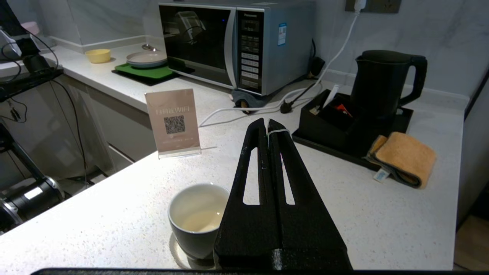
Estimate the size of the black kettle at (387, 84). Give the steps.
Actual size ≈ 18.8 cm
Edges: (354, 80), (422, 89)
Size in the image = sqrt((422 - 354)^2 + (89 - 80)^2) = 69 px
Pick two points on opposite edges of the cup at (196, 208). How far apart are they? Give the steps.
Actual size ≈ 9.9 cm
Edges: (185, 253), (203, 183)
Size in the image = sqrt((203 - 185)^2 + (253 - 183)^2) = 72 px
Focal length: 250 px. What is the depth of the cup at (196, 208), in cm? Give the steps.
Distance = focal length * actual size / size in the image = 250 * 9.9 / 72 = 34.4 cm
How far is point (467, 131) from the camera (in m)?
0.80
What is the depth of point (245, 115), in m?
0.75
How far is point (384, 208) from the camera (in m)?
0.46
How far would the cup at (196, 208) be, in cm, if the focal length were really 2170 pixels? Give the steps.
Distance = focal length * actual size / size in the image = 2170 * 9.9 / 72 = 298.4 cm
